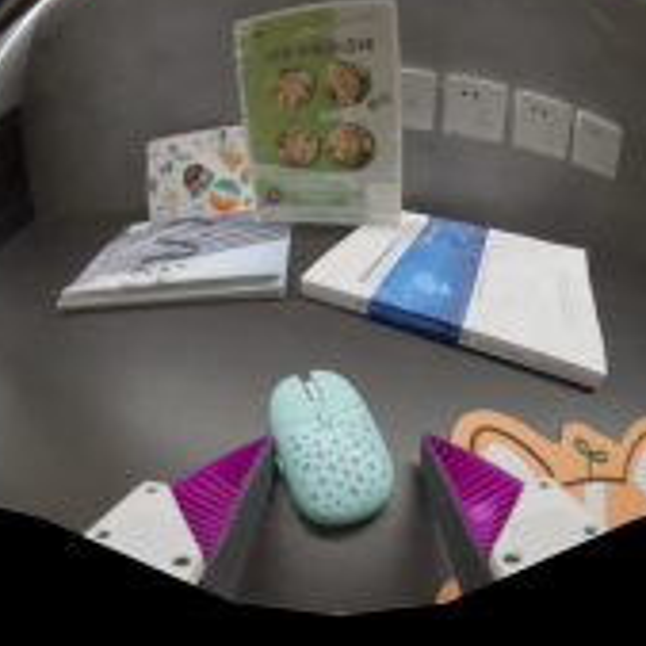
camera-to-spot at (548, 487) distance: 8.4 cm
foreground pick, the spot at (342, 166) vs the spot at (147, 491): The spot at (147, 491)
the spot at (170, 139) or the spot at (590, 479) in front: The spot at (590, 479)
